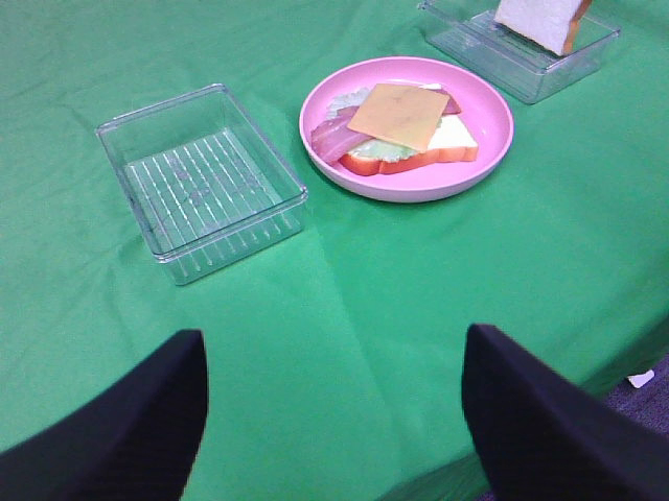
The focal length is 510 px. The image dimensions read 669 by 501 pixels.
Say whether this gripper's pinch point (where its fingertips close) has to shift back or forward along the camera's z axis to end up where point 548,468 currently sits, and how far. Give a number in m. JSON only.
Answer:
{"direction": "back", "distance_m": 0.040}

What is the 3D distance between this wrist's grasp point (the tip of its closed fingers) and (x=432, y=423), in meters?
0.260

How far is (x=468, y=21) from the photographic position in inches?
27.14

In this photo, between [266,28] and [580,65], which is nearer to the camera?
[580,65]

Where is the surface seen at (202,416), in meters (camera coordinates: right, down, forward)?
(-0.029, 0.042, 0.116)

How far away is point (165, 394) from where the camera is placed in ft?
0.305

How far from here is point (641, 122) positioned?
546 mm

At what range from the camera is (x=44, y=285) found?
434 millimetres

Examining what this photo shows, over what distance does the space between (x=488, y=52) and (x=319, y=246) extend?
317mm

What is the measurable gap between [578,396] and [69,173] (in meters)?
0.538

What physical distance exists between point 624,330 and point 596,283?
0.042m

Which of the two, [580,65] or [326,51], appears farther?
[326,51]

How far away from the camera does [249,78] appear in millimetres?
622

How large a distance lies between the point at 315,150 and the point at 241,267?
140 mm

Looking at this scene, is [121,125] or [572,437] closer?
[572,437]

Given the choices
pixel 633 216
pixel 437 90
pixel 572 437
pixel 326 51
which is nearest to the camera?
pixel 572 437

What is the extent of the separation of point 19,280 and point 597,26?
25.54 inches

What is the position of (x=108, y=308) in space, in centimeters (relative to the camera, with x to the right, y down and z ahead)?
(-18.0, 6.5, 41.7)

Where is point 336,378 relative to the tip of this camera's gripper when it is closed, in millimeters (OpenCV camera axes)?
(3, 77, 252)

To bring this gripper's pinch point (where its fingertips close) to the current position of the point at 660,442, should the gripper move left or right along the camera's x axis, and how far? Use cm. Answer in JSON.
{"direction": "right", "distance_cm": 4.6}

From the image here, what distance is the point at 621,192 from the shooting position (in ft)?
1.583

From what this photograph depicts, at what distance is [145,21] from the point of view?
2.360 feet

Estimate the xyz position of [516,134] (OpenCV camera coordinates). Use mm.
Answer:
(192, -98, 540)

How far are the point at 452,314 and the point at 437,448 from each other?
0.102 m

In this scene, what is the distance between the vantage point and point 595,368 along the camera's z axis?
0.377 m

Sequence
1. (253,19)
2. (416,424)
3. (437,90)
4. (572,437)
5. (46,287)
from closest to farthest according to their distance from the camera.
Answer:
1. (572,437)
2. (416,424)
3. (46,287)
4. (437,90)
5. (253,19)

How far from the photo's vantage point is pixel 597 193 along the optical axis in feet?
1.583
